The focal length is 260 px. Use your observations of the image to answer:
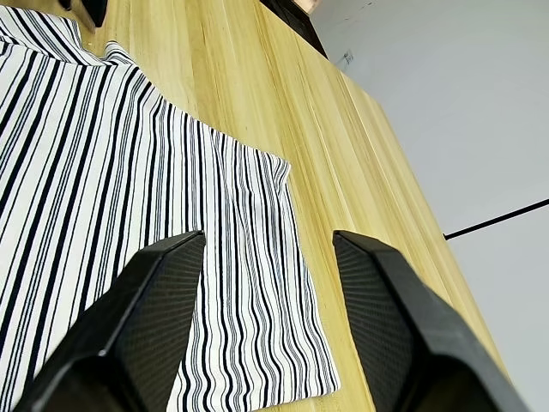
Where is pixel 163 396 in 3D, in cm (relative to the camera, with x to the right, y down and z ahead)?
(-2.9, 4.7, 7.0)

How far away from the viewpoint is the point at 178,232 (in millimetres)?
231

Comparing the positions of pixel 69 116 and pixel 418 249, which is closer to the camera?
pixel 69 116

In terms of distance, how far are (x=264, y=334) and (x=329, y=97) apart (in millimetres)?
613

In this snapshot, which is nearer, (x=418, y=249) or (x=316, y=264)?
(x=316, y=264)

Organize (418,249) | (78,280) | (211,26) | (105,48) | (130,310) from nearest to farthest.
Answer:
(130,310) < (78,280) < (105,48) < (211,26) < (418,249)

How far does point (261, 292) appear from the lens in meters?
0.262

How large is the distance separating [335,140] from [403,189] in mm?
290

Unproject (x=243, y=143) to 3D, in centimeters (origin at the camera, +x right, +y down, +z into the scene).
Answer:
(-4.0, -10.5, 35.3)

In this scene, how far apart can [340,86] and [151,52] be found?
1.971 feet

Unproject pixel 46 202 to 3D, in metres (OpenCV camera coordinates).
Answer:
(-0.154, -0.012, 0.177)

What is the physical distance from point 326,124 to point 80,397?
59.9 cm

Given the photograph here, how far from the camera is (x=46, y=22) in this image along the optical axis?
0.232 m

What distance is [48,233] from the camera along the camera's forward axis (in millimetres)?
171

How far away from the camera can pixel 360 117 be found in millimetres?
765

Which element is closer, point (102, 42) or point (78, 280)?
point (78, 280)

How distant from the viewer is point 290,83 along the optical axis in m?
0.540

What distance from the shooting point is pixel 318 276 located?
0.331 m

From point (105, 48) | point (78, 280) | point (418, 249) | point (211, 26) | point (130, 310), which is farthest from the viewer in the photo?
point (418, 249)

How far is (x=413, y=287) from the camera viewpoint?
63mm

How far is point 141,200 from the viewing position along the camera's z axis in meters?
0.221

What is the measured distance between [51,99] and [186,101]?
0.141m

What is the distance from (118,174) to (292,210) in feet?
0.691
